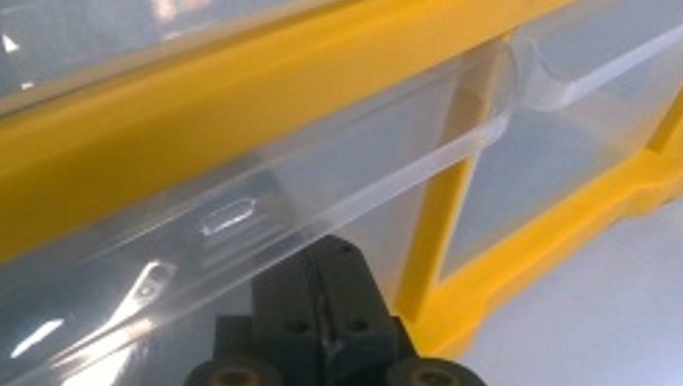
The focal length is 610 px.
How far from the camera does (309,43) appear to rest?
3.03 inches

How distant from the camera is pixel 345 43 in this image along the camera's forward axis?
0.262 feet

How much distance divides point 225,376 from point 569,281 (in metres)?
0.165

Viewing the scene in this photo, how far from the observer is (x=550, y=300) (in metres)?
0.204

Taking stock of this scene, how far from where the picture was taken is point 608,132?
0.196 meters

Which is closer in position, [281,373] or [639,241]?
[281,373]

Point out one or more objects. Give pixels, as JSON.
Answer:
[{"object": "clear drawer lip", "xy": [110, 331]}]

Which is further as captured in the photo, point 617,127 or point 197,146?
point 617,127

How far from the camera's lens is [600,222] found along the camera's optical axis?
209 millimetres

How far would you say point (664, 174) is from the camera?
221mm

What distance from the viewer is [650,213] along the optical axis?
24.1 centimetres

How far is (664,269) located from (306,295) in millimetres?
173

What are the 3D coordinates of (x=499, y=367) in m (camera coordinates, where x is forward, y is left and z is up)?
(0.182, -0.045, -0.051)

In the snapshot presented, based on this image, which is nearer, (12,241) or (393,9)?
(12,241)

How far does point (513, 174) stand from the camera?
16.6 cm

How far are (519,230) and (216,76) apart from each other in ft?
0.453

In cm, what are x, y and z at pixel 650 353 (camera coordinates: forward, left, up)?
(19.4, -9.1, -4.9)
